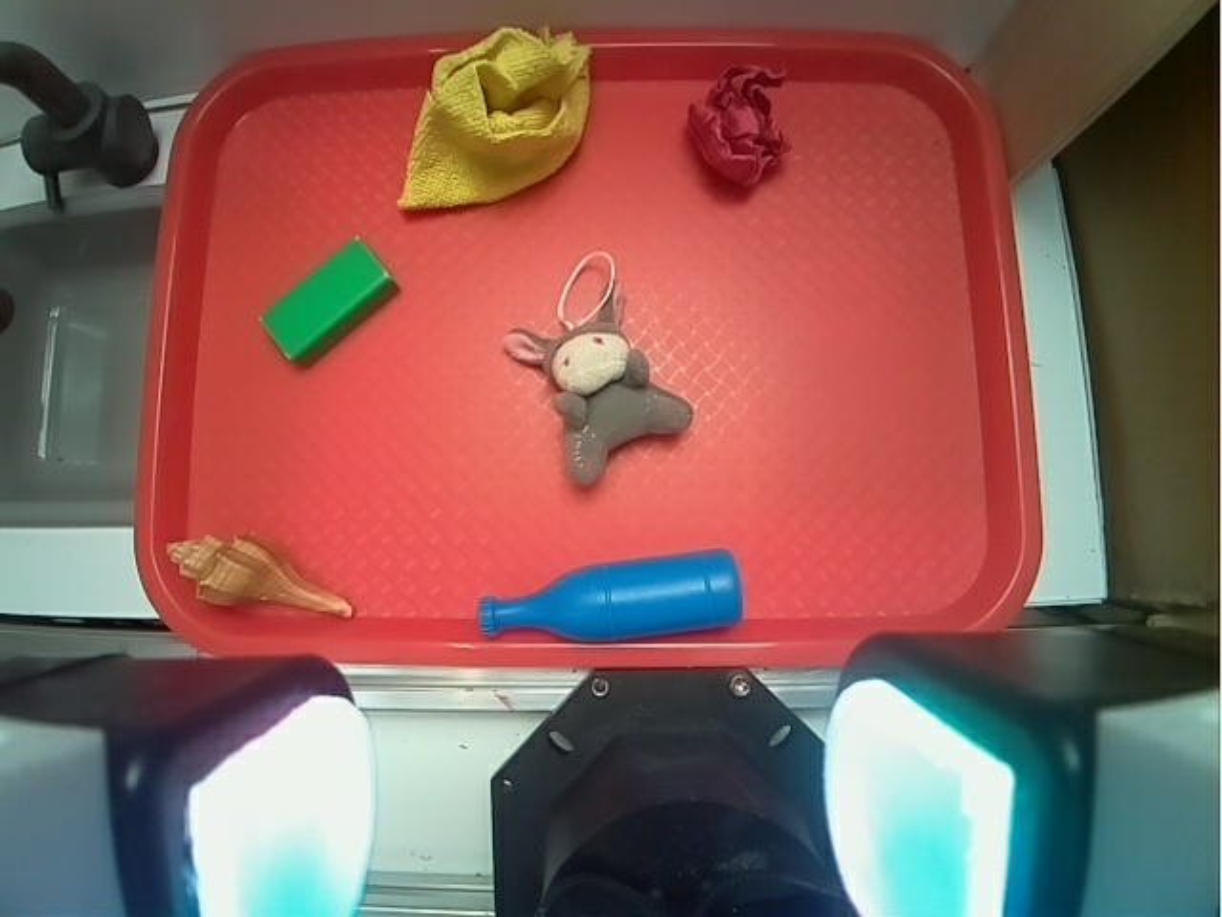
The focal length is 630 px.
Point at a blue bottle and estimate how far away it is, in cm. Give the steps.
Location: (615, 595)
Endpoints: (480, 619), (740, 586)
Size in pixels = √((740 - 480)² + (619 - 586)²) = 262 px
Actual size ≈ 11.3 cm
Distance = focal length · actual size / size in pixels = 630 · 11.3 / 262 = 27.2 cm
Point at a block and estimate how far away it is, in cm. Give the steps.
Location: (329, 298)
Endpoints: (276, 347), (378, 261)
Size in pixels = √((378 - 276)² + (347 - 261)²) = 133 px
Actual size ≈ 6.4 cm
Distance = focal length · actual size / size in pixels = 630 · 6.4 / 133 = 30.3 cm
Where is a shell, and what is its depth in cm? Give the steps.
Location: (251, 570)
Endpoints: (257, 601), (263, 546)
Size in pixels = √((263 - 257)² + (601 - 546)²) = 55 px
Actual size ≈ 2.5 cm
Distance = focal length · actual size / size in pixels = 630 · 2.5 / 55 = 28.6 cm
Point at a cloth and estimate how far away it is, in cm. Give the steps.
Location: (495, 111)
Endpoints: (420, 107), (578, 142)
Size in pixels = √((578 - 420)² + (142 - 107)²) = 162 px
Actual size ≈ 7.5 cm
Distance = focal length · actual size / size in pixels = 630 · 7.5 / 162 = 29.2 cm
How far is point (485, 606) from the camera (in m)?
0.28
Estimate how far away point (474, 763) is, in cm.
28.6
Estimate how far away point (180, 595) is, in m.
0.28
